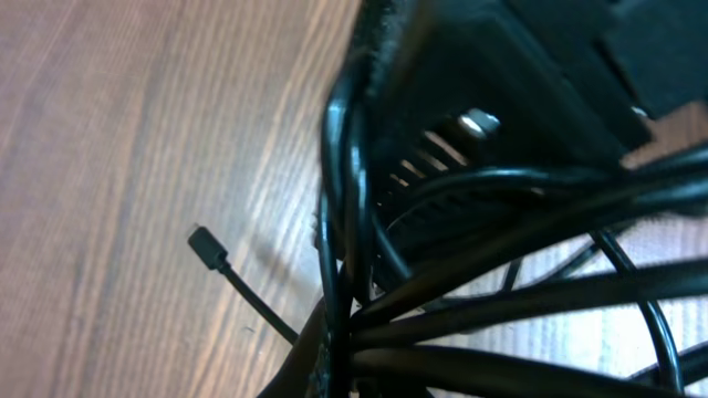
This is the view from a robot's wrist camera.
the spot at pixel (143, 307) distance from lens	27.0cm
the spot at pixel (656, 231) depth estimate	26.1cm
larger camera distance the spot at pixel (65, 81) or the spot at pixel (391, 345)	the spot at pixel (65, 81)
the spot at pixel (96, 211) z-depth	28.7cm
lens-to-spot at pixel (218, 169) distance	28.8cm
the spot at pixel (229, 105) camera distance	29.8cm
